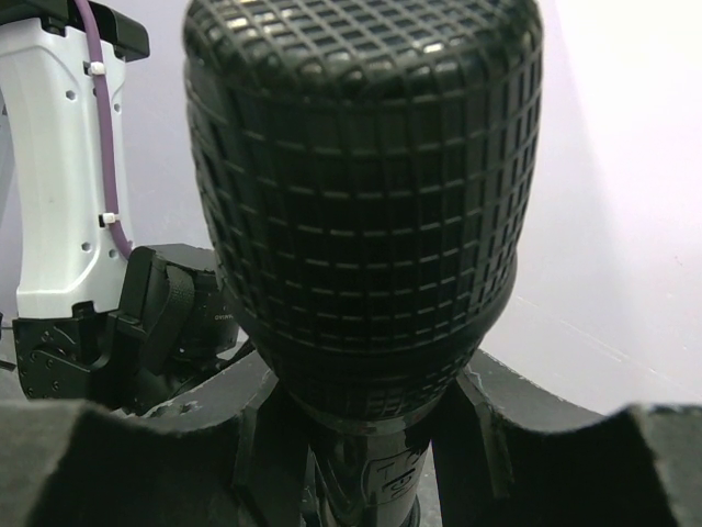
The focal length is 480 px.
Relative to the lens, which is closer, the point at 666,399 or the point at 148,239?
the point at 666,399

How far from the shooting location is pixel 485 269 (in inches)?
2.62

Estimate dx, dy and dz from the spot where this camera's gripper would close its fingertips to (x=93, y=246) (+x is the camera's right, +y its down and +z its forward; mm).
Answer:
(-170, -28, 161)

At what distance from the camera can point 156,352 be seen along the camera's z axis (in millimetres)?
281

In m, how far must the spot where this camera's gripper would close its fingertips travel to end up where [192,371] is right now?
0.177

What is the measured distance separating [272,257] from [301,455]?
66mm

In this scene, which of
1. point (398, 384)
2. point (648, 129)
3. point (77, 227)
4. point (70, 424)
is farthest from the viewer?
point (648, 129)

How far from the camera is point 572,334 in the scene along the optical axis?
0.745 meters

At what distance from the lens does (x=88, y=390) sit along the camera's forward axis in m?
0.290

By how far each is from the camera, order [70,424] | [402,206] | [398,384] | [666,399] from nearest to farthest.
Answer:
[70,424], [402,206], [398,384], [666,399]

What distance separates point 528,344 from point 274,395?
2.599 ft

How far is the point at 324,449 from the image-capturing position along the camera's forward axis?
10.1cm

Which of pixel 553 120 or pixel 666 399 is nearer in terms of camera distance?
pixel 666 399

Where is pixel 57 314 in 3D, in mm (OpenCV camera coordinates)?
(-178, 31, 296)

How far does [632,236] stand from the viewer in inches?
27.19

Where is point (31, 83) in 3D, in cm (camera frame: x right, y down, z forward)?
(-19.3, -10.9, 29.5)

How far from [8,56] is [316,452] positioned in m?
0.322

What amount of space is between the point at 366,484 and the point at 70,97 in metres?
0.307

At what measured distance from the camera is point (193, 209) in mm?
781

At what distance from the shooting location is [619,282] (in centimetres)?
69.8

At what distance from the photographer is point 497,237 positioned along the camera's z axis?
0.064m

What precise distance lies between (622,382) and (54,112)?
74.2 centimetres

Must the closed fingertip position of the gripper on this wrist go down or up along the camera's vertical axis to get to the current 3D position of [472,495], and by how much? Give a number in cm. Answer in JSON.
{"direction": "down", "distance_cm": 2.2}

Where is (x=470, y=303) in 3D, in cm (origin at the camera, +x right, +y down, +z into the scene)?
(1.7, 0.6, 6.8)

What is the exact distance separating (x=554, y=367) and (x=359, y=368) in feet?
2.555

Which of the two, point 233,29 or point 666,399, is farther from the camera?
point 666,399

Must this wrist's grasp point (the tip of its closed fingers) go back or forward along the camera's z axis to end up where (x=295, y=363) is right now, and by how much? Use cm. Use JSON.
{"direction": "back", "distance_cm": 7.4}
